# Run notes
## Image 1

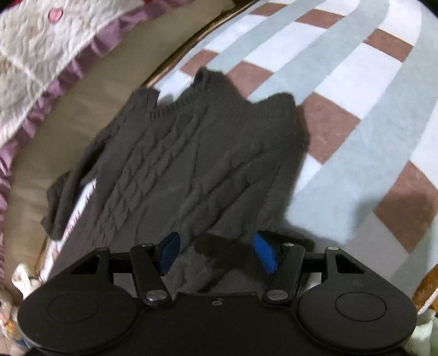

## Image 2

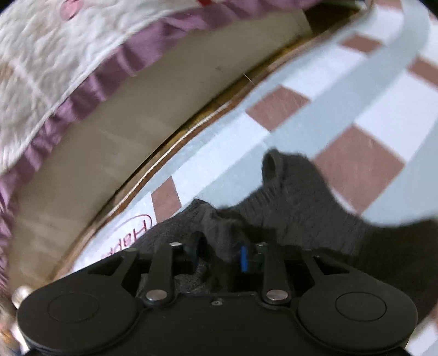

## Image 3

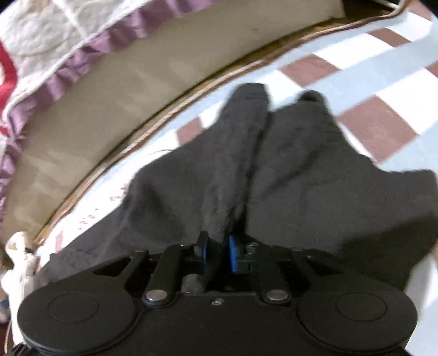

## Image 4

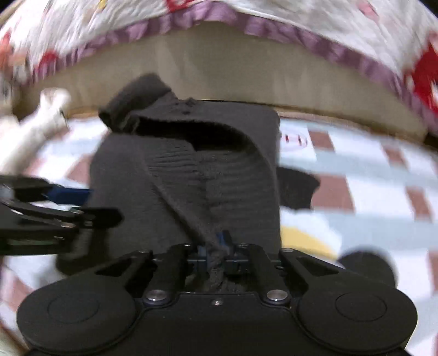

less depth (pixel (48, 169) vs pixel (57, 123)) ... pixel (48, 169)
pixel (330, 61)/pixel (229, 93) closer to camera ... pixel (330, 61)
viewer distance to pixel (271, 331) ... 0.042 meters
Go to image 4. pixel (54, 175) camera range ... 0.307 meters
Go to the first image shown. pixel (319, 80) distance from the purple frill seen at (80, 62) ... 0.421 meters
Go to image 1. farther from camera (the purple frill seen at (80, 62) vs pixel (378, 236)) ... the purple frill seen at (80, 62)
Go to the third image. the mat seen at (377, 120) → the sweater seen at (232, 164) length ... 0.174 meters
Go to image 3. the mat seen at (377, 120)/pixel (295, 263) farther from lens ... the mat seen at (377, 120)
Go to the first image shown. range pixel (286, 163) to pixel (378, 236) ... 0.098 meters
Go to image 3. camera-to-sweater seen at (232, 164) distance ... 0.166 meters
